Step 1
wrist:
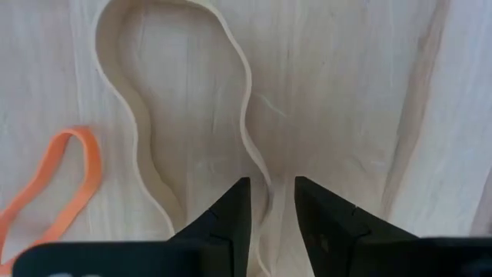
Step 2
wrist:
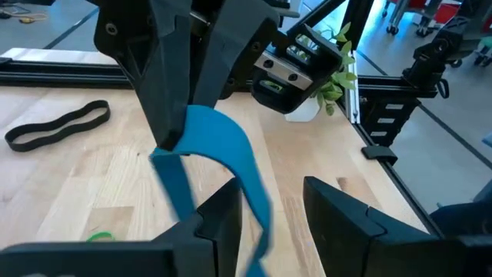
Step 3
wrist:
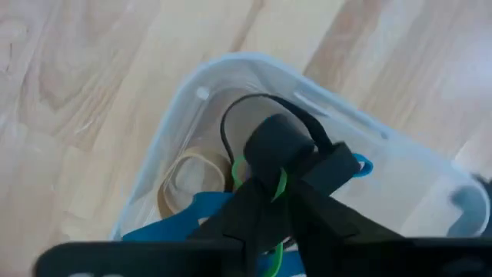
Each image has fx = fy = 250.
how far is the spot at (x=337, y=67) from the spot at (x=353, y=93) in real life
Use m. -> 0.020 metres.
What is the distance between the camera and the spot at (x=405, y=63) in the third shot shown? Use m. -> 0.165 metres.
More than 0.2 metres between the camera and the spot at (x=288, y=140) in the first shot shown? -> No.
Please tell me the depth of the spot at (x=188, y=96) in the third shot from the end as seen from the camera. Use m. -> 0.103 metres.
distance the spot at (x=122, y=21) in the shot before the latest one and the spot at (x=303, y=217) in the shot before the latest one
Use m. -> 0.283 metres.
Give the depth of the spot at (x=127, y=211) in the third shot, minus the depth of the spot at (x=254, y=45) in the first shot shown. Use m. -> 0.067 metres.
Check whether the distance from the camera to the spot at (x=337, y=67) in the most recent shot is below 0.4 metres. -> Yes.
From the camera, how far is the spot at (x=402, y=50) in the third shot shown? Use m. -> 0.162 metres.
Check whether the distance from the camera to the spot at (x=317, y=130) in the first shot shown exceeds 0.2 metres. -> No.
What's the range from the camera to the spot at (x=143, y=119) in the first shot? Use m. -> 0.102 metres.
